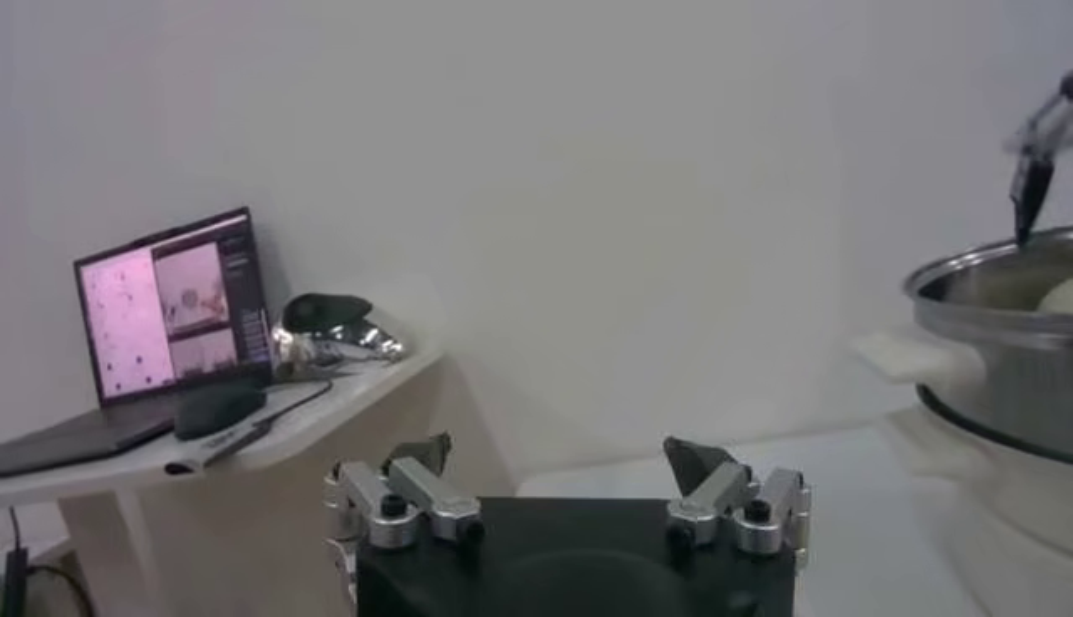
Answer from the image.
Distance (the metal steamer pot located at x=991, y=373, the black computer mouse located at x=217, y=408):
0.65 meters
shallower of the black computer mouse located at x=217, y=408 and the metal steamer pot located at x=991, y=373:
the metal steamer pot
